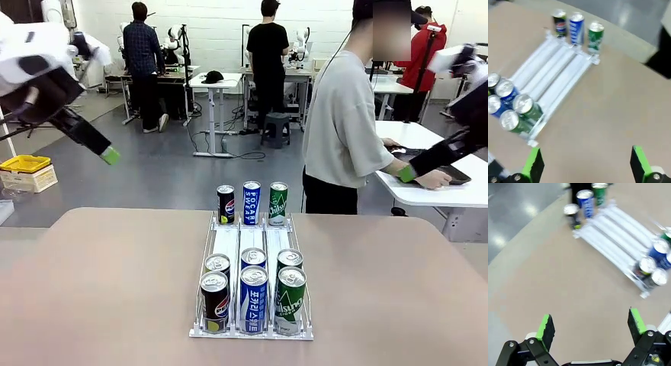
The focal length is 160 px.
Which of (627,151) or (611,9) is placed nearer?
(627,151)

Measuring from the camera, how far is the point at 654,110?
513mm

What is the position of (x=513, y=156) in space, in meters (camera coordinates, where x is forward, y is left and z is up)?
(0.469, 0.218, -0.205)

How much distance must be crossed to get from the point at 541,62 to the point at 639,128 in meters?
0.42

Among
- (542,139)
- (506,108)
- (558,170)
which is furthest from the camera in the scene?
(542,139)

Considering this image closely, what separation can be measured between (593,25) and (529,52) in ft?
0.93

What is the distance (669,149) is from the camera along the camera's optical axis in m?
0.45

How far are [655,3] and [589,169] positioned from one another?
255.9 cm

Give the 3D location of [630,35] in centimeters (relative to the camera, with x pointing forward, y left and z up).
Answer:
(182.4, -60.8, 67.9)

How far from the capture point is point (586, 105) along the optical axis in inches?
20.82

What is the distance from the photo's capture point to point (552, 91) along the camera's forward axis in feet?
1.79

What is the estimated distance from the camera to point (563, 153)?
46.9 centimetres

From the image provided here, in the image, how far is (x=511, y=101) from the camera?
427 mm

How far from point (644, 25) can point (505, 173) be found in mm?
2135

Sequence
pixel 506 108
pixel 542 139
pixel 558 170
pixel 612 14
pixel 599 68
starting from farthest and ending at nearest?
1. pixel 612 14
2. pixel 599 68
3. pixel 542 139
4. pixel 558 170
5. pixel 506 108

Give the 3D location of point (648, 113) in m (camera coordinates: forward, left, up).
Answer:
(0.510, -0.230, -0.072)

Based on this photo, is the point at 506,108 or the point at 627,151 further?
the point at 627,151

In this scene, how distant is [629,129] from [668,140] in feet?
0.47

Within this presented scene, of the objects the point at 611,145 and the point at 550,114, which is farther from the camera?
the point at 550,114

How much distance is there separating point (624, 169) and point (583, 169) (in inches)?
4.87

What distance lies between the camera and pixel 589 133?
493mm

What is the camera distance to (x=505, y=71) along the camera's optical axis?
59.8 centimetres

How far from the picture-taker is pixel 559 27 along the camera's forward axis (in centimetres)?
59.2
